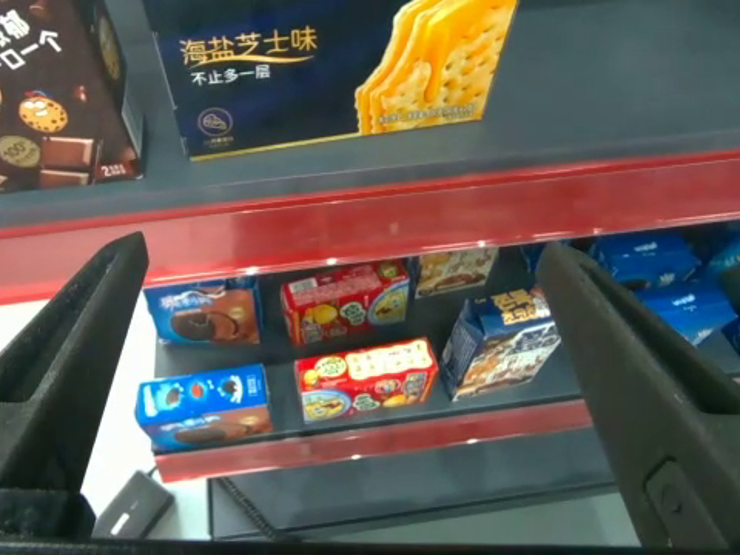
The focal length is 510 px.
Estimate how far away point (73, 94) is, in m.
0.201
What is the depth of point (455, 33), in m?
0.216
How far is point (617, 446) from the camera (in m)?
0.093
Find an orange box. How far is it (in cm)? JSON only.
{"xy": [361, 380], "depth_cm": 50.2}
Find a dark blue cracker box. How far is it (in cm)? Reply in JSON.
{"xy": [201, 409], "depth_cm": 48.6}
